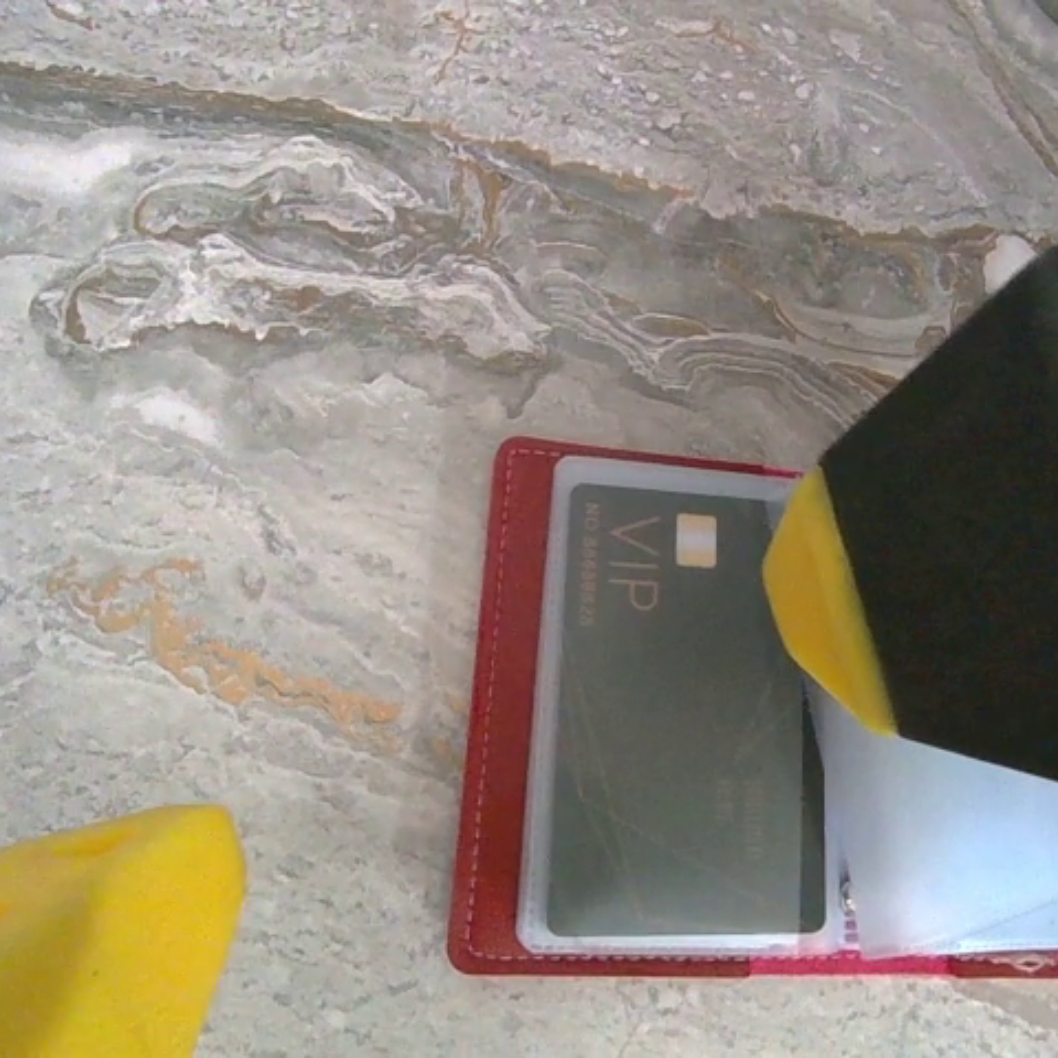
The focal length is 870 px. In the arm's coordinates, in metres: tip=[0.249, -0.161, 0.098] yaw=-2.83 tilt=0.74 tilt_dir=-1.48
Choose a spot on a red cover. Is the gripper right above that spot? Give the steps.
Red cover: pixel (483, 946)
Spot straight below the gripper: (595, 821)
Gap right in the picture: about -0.019 m
Gap up in the picture: about -0.023 m
Picture right, in the arm's axes = (cos(yaw), sin(yaw)) = (cos(-2.83), sin(-2.83)) = (-0.952, -0.307)
Picture up, in the arm's axes = (-sin(yaw), cos(yaw)) = (0.307, -0.952)
Move = gap right * picture right + gap up * picture up = -0.019 * (-0.952, -0.307) + (-0.023) * (0.307, -0.952) = (0.011, 0.028) m
Goal = tip + move = (0.249, -0.161) + (0.011, 0.028) = (0.260, -0.133) m
Length of the move = sqrt(0.011^2 + 0.028^2) = 0.030 m
Lined up (within 0.02 m)? 0.030 >= 0.02, so no
